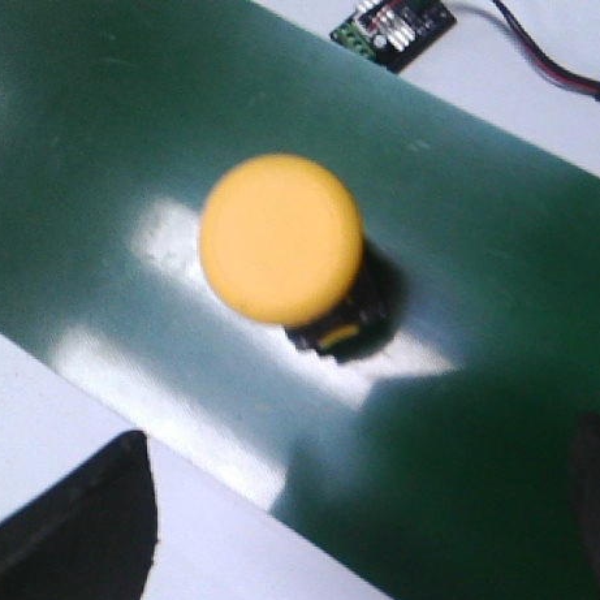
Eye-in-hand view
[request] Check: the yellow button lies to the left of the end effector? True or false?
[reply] True
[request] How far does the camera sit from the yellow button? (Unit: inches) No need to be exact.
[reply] 5 in
